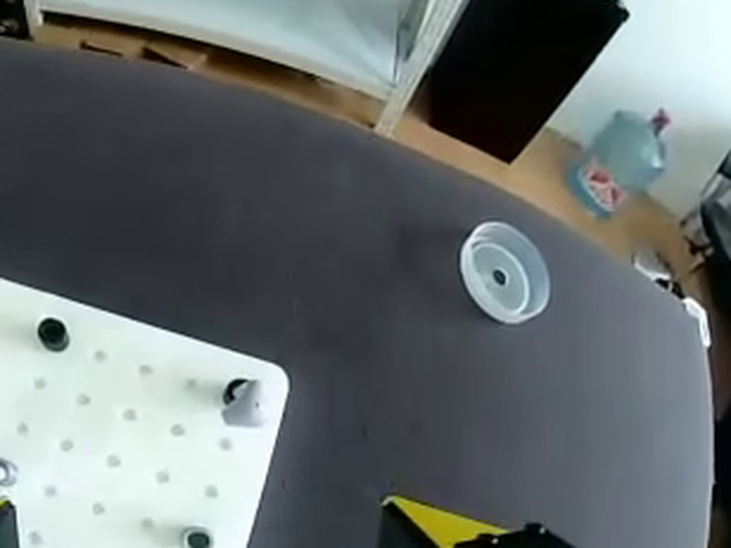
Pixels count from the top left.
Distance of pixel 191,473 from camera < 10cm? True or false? False
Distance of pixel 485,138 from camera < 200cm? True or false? True
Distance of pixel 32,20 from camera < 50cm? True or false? False
